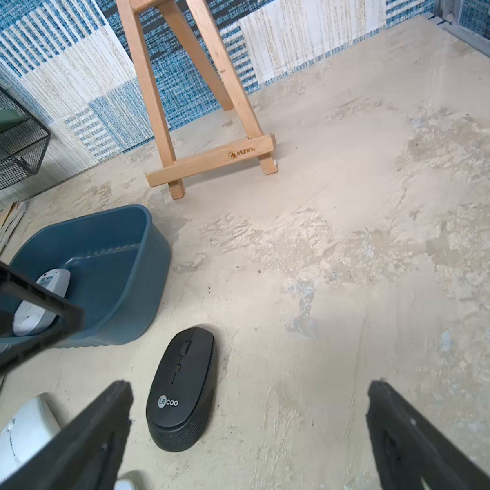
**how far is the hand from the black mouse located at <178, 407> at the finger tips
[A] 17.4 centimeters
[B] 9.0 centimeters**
A

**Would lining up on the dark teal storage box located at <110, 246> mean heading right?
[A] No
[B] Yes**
A

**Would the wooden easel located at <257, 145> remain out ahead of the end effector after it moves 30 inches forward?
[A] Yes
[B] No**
B

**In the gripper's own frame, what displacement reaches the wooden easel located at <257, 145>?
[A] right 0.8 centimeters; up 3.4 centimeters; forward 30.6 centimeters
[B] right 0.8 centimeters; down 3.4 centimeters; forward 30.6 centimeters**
A

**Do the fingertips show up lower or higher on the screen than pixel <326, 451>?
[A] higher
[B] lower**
A

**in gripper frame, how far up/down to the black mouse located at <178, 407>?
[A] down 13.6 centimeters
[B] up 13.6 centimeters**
A

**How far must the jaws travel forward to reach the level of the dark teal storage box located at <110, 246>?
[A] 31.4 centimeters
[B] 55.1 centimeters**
A

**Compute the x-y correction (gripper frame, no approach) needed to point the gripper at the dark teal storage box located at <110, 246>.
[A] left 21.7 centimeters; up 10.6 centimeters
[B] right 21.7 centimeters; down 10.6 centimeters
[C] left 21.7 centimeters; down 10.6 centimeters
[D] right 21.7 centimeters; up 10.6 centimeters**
C

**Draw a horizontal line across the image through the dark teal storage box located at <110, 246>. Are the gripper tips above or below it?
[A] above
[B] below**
B

